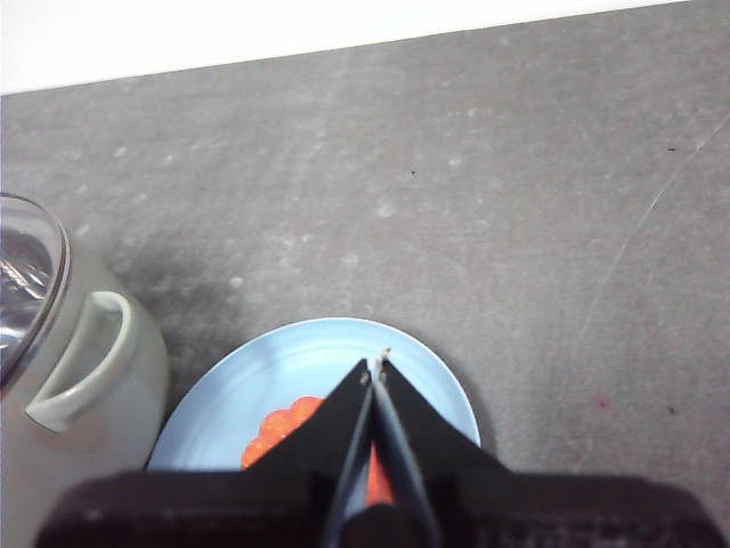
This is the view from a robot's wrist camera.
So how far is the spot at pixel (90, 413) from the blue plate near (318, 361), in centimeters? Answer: 14.6 cm
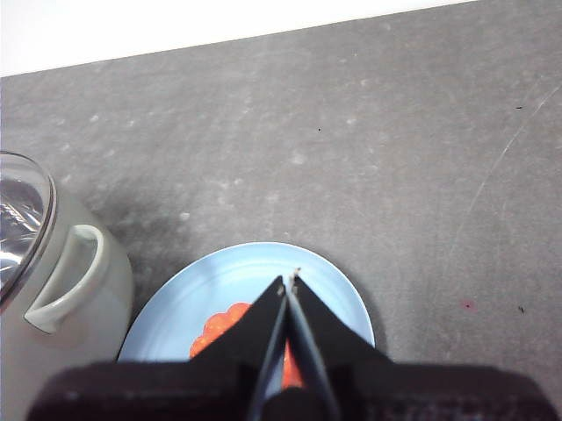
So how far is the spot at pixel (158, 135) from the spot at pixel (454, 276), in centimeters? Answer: 42.9 cm
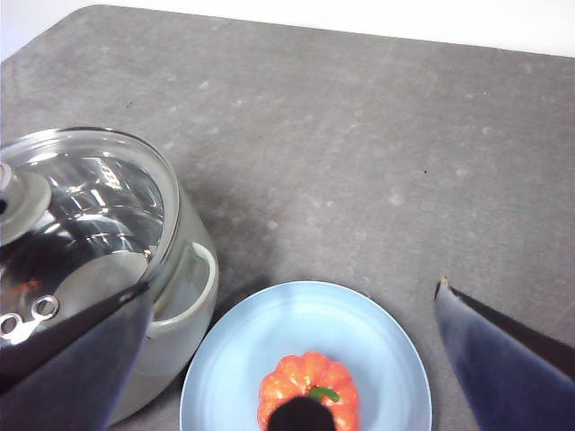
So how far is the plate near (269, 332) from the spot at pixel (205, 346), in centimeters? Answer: 6.0 cm
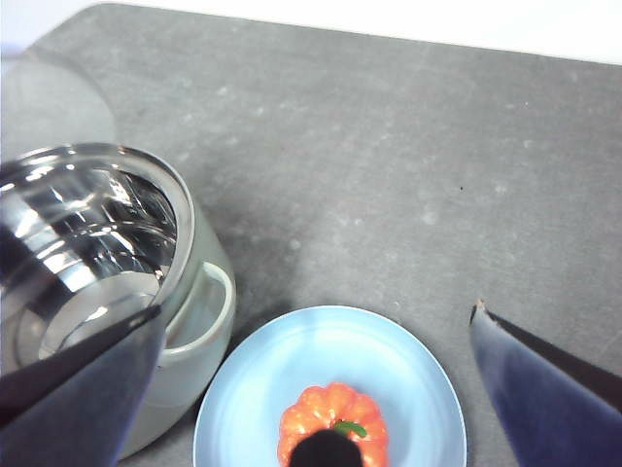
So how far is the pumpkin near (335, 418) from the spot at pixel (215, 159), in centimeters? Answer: 37.2 cm
